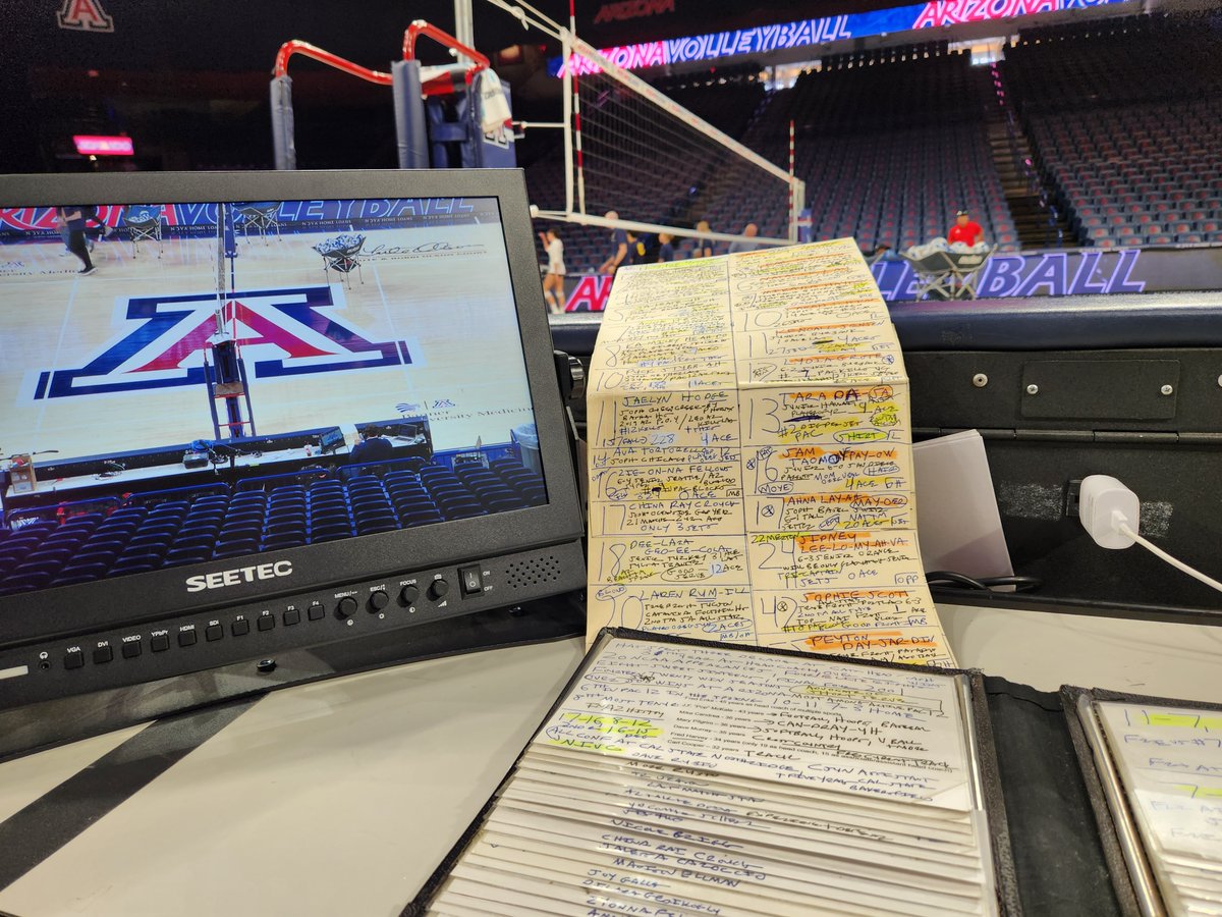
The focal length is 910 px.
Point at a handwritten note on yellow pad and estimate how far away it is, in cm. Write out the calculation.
Pixel: (756, 460)
Edges: (704, 258), (802, 647)
Size in pixels = sqrt((802 - 704)^2 + (647 - 258)^2) = 401 px
Physical size ≈ 27.0 cm
Depth = focal length * physical size / size in pixels = 910 * 27.0 / 401 = 61.3 cm
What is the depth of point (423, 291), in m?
0.576
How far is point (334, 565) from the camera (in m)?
0.532
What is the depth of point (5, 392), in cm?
48.5
